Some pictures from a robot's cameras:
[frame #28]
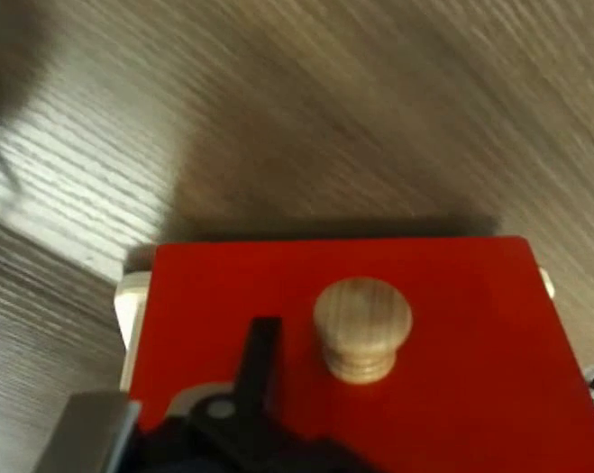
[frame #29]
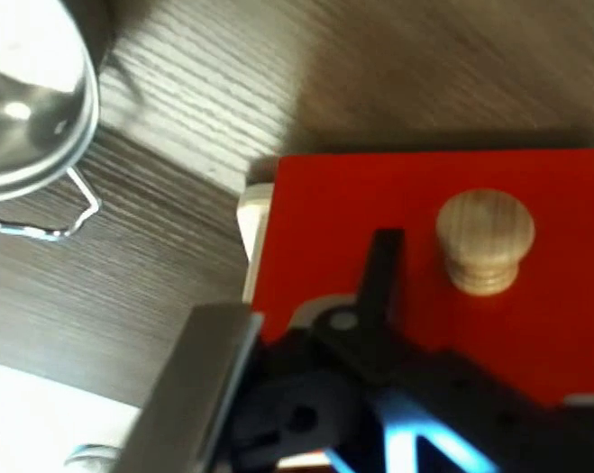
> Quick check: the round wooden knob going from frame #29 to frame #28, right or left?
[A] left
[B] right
A
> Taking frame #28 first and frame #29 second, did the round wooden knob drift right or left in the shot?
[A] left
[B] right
B
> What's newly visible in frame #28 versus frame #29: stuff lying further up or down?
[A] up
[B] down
A
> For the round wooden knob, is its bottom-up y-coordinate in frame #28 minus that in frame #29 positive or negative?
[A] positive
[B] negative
B
